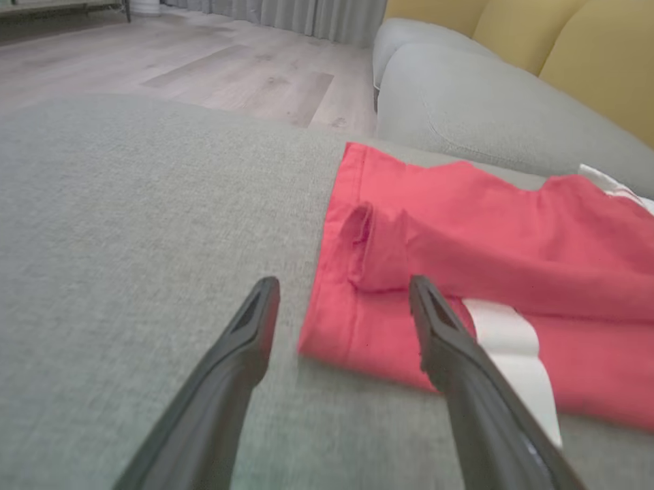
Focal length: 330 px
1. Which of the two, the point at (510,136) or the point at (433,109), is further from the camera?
the point at (433,109)
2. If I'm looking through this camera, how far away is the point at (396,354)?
4.9 inches
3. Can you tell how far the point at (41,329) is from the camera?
4.9 inches
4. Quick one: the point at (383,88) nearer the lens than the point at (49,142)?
no
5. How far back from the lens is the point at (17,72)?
51.7 inches
